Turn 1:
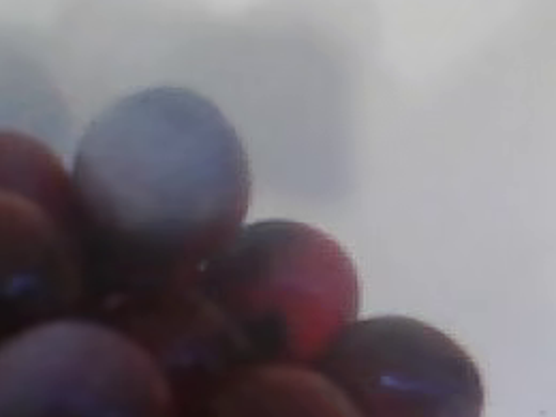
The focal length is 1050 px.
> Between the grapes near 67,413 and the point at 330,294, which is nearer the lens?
grapes near 67,413
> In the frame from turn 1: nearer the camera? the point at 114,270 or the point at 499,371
point at 114,270
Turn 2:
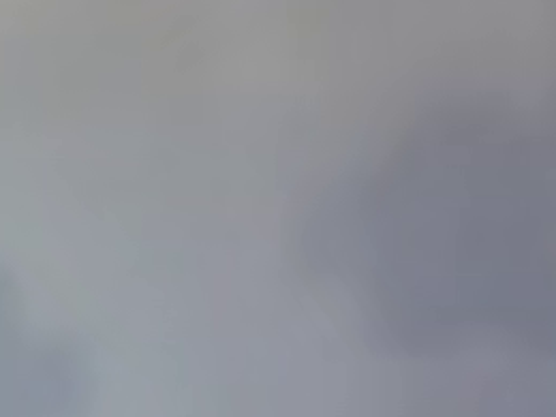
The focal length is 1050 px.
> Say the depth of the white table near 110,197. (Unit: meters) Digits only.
0.293
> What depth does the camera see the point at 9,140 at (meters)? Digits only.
0.292
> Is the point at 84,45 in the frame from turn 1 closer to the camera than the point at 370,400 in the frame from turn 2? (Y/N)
Y
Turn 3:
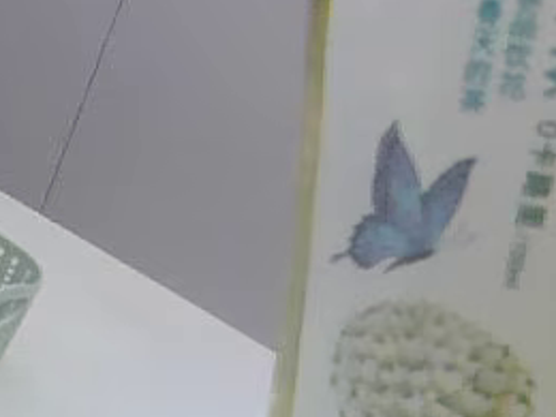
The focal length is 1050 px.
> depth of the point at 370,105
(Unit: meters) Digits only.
0.229
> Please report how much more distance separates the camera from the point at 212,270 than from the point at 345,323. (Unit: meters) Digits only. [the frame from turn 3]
1.154
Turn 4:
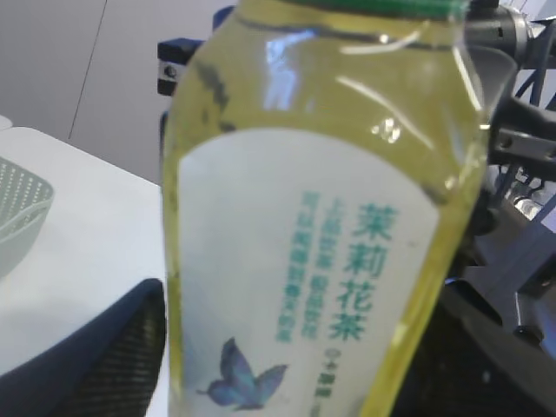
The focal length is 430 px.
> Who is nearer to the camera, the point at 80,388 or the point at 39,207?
point at 80,388
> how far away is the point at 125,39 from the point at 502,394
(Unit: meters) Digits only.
1.274
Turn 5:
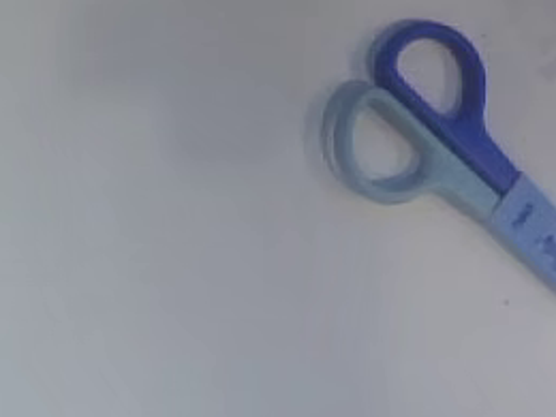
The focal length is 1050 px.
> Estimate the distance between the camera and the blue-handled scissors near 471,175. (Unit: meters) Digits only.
0.286
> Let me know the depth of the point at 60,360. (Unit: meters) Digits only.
0.246
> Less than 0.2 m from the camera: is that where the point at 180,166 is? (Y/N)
N
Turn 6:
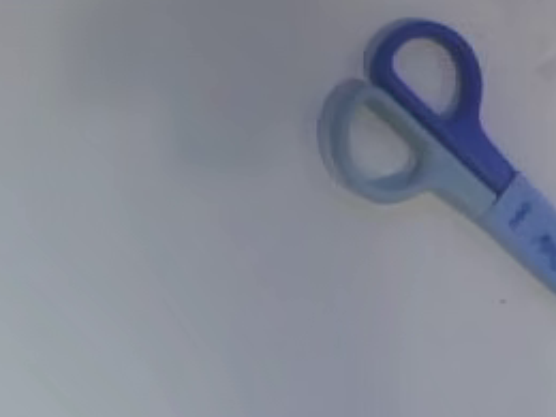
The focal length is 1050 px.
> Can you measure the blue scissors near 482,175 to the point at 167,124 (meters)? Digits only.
0.088
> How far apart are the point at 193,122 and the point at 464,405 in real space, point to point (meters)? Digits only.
0.111
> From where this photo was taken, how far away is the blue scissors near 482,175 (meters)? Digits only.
0.288
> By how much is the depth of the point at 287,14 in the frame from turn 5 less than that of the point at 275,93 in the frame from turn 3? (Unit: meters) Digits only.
1.072
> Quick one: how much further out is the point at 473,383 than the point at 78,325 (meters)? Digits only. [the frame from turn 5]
0.047
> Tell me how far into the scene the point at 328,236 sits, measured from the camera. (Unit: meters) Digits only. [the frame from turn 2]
0.301
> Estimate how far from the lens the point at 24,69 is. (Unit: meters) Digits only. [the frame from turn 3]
1.416
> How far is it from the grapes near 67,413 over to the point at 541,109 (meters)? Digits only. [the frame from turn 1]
0.096
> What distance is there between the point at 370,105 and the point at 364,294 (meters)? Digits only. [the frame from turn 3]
0.041
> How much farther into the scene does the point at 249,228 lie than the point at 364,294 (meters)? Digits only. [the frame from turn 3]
1.136
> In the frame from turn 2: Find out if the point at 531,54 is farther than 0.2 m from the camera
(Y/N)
Y
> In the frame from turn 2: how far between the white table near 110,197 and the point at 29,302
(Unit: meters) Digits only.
0.037
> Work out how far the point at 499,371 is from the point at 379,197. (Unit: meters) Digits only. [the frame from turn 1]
0.033
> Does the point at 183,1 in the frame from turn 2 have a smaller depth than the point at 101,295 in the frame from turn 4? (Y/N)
Y
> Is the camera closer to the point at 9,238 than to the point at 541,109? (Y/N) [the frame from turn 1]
Y
